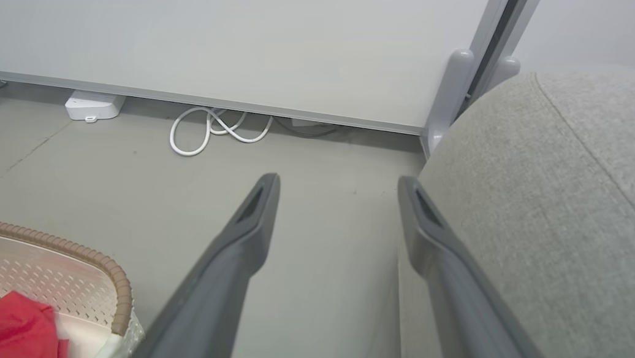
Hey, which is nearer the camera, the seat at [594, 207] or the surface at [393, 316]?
the seat at [594, 207]
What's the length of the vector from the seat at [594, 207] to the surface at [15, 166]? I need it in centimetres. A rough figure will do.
about 78 centimetres
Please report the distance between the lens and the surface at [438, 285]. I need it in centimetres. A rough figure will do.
about 7 centimetres
